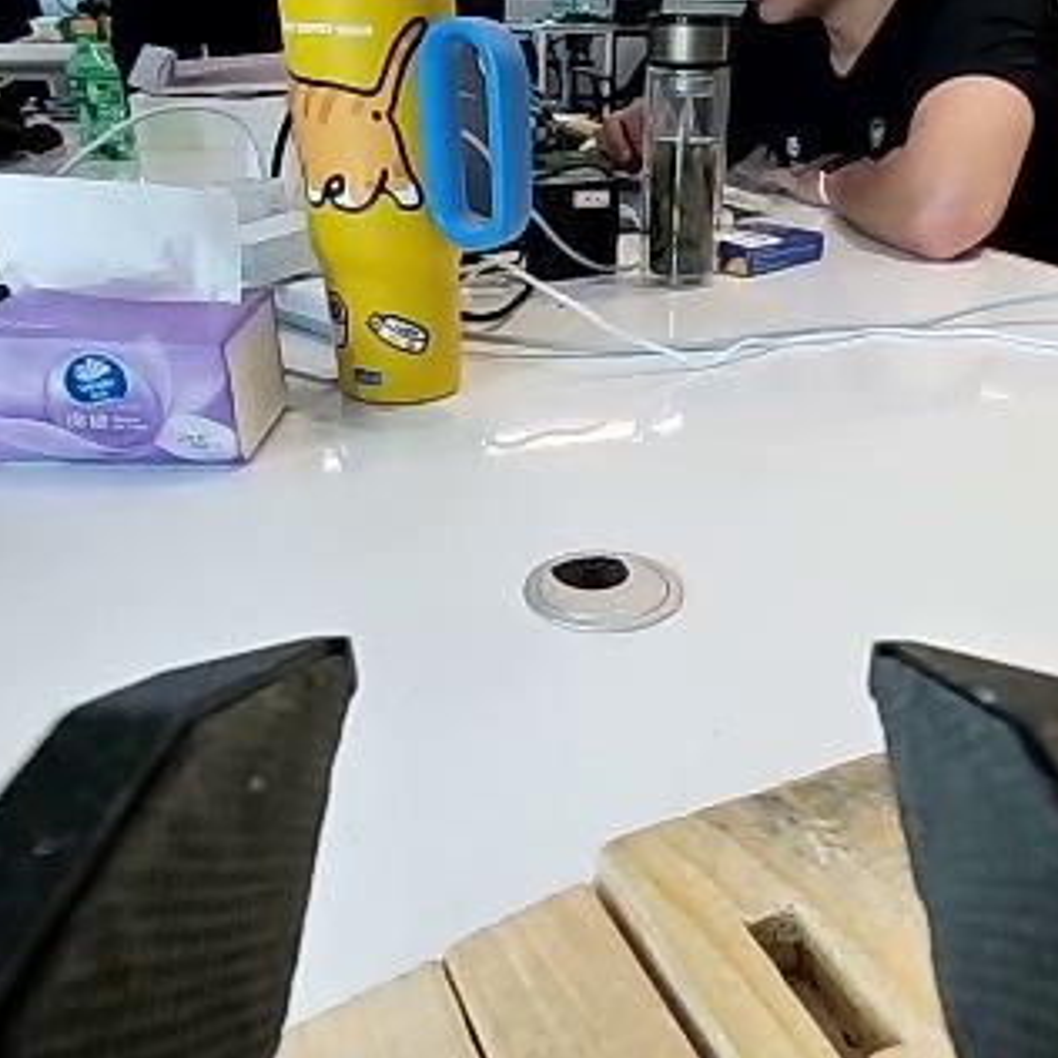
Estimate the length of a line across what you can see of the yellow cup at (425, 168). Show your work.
True size ≈ 11.4 cm
Endpoints: (305, 181), (531, 158)
Apparent size = √((531 − 305)² + (181 − 158)²) = 227 px
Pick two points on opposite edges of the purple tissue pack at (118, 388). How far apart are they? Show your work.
True size ≈ 7.3 cm
Endpoints: (118, 299), (118, 463)
Apparent size = 463 − 299 = 164 px
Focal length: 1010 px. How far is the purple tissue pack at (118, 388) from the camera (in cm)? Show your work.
Distance from the camera = focal length × true size / apparent size = 1010 × 7.3 / 164 = 45.0 cm
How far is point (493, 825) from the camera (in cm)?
26.1
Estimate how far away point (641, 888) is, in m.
0.21
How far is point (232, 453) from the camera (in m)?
0.47
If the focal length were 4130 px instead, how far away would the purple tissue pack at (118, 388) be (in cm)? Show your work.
Distance from the camera = focal length × true size / apparent size = 4130 × 7.3 / 164 = 183.8 cm
